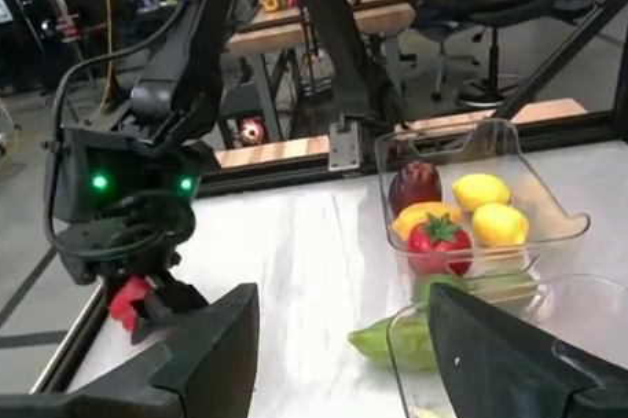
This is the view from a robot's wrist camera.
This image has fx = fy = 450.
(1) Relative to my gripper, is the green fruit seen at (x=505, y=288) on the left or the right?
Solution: Right
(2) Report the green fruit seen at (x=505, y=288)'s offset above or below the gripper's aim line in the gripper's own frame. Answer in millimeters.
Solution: Down 138 mm
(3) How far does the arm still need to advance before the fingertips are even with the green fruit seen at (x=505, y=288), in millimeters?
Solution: 274 mm
